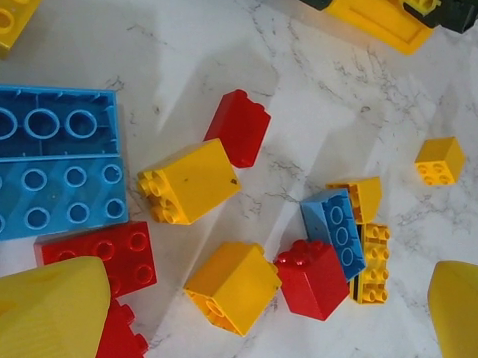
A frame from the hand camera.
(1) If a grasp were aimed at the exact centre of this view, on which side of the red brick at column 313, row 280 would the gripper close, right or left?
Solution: Left
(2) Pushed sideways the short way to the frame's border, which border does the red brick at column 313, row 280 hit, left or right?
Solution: Right
